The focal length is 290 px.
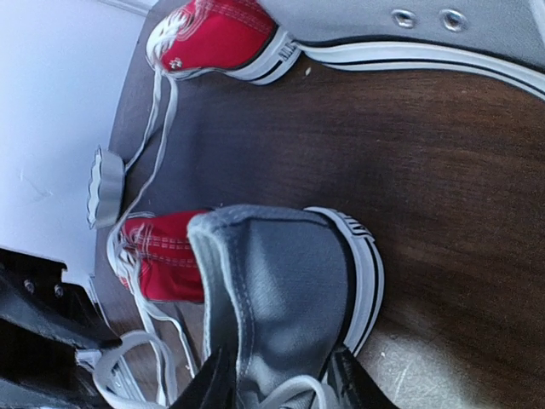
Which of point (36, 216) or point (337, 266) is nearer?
point (337, 266)

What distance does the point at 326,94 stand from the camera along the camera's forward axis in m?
0.152

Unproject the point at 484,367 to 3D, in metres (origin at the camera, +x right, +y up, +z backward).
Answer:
(0.082, -0.065, -0.080)

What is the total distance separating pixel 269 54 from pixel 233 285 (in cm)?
13.3

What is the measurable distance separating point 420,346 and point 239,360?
7.5 centimetres

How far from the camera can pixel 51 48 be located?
474 millimetres

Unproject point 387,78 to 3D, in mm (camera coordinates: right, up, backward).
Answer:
(55, 61, -126)

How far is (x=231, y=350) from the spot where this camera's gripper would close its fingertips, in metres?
0.018

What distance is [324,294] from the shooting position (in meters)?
0.096

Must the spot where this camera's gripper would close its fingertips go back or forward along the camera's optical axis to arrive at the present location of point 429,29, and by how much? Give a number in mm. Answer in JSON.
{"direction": "back", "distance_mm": 19}

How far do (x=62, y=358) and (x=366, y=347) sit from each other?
191 millimetres

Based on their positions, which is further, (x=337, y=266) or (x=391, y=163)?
(x=391, y=163)

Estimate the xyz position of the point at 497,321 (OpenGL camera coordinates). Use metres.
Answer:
(0.084, -0.045, -0.080)

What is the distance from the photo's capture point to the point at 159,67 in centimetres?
25.4

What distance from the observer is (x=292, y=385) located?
0.086 metres

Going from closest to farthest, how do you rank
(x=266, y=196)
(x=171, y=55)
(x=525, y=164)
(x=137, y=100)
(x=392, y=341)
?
1. (x=525, y=164)
2. (x=392, y=341)
3. (x=266, y=196)
4. (x=171, y=55)
5. (x=137, y=100)

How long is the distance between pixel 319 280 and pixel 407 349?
0.185 feet

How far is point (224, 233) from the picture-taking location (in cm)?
8.1

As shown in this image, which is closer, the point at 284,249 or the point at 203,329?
the point at 284,249

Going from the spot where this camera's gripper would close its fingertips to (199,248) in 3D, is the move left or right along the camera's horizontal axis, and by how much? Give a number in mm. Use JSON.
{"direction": "left", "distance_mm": 26}

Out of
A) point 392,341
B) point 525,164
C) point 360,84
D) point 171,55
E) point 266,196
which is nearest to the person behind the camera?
point 525,164

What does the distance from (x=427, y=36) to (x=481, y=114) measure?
4.1cm

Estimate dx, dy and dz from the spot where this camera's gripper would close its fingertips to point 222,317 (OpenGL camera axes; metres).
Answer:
(-0.021, 0.014, -0.003)

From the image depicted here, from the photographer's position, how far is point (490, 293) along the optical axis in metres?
0.085

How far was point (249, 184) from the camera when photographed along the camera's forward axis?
0.629 ft

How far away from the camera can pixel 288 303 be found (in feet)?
0.296

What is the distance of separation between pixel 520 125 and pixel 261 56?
14.0 centimetres
